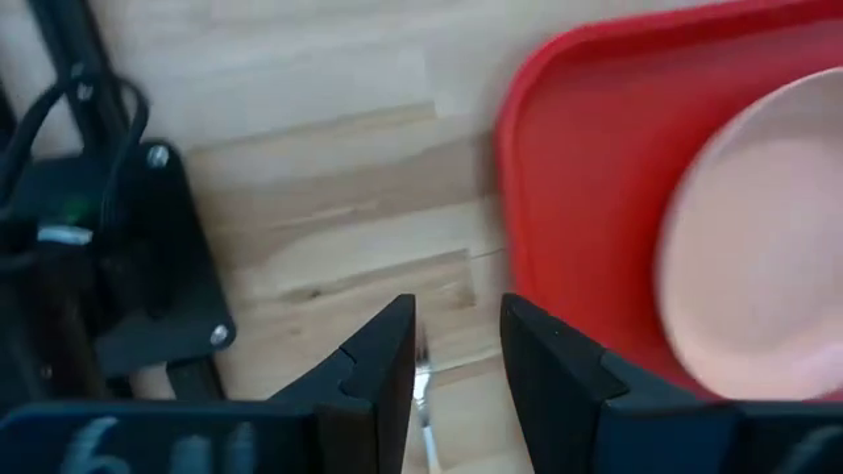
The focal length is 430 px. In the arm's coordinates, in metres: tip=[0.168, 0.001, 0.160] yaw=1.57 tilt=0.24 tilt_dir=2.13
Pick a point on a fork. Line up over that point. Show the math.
Fork: pixel (426, 379)
Spot straight below the gripper: (385, 211)
Offset right in the picture ~ 0.028 m
Offset up in the picture ~ -0.128 m
Picture right, in the arm's axes = (cos(yaw), sin(yaw)) = (cos(1.57), sin(1.57)) = (0.001, 1.000)
Picture up, in the arm's axes = (-sin(yaw), cos(yaw)) = (-1.000, 0.001)
Move = offset right * picture right + offset up * picture up = 0.028 * (0.001, 1.000) + (-0.128) * (-1.000, 0.001) = (0.128, 0.028) m
Target = tip + move = (0.168, 0.001) + (0.128, 0.028) = (0.296, 0.029) m
Distance to move = sqrt(0.128**2 + 0.028**2) = 0.131 m
Already lined up (within 0.02 m)? 0.131 >= 0.02, so no
